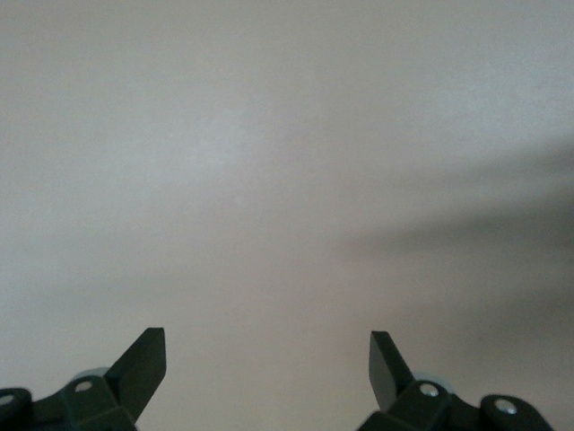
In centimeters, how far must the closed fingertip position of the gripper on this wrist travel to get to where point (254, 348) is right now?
41.4

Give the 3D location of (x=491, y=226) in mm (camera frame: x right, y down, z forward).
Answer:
(284, 10, 486)

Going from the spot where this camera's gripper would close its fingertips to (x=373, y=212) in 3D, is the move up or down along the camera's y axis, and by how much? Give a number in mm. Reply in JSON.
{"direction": "up", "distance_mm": 72}

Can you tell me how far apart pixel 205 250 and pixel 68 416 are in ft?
1.468

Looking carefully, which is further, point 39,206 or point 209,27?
point 39,206

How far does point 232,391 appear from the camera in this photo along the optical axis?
1.856 feet

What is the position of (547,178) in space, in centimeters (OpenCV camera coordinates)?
(35.1, -5.6, 46.8)

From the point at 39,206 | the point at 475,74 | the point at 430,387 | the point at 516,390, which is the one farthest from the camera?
the point at 39,206

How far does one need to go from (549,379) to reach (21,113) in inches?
35.07

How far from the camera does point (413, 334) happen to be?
519 mm

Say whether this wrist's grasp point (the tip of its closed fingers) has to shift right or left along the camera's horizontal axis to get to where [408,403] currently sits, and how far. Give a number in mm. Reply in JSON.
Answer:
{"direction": "right", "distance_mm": 45}

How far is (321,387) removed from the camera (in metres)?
0.548

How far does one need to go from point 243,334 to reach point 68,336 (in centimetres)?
30.3

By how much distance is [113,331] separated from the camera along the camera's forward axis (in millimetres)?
572

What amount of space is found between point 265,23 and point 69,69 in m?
0.301

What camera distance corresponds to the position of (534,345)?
1.647 ft

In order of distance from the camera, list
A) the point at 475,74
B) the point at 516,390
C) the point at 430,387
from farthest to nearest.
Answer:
1. the point at 516,390
2. the point at 475,74
3. the point at 430,387

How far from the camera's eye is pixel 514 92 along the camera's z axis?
1.500ft

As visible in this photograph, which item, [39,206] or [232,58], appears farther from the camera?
[39,206]

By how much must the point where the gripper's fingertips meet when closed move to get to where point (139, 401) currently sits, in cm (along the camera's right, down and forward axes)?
(-4.5, 0.5, -3.8)

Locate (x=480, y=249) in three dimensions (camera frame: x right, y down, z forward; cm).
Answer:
(27.1, 4.2, 49.2)

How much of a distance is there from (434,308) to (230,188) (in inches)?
13.75

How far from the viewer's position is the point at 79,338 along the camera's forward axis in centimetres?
58.0

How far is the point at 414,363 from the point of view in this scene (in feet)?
1.721

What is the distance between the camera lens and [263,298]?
536 millimetres

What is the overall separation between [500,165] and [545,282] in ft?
0.588

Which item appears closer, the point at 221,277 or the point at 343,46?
the point at 343,46
